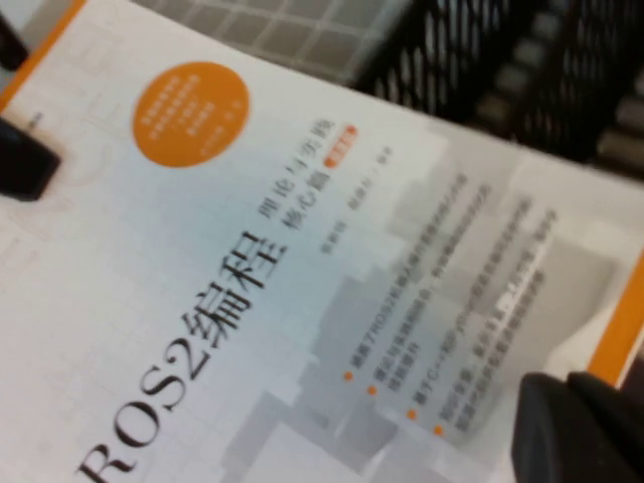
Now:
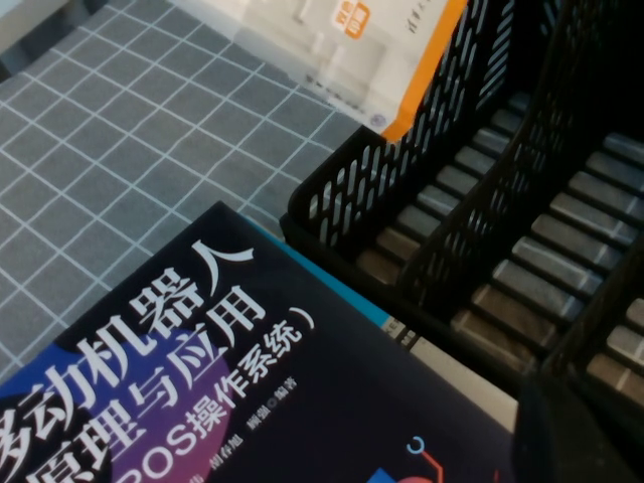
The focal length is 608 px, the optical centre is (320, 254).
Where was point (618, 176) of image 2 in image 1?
out of view
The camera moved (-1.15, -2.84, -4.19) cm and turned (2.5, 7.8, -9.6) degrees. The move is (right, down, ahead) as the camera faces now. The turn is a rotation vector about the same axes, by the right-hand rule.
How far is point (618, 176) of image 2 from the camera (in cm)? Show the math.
In image 1: out of view, so can't triangulate
Depth ≈ 45.7 cm
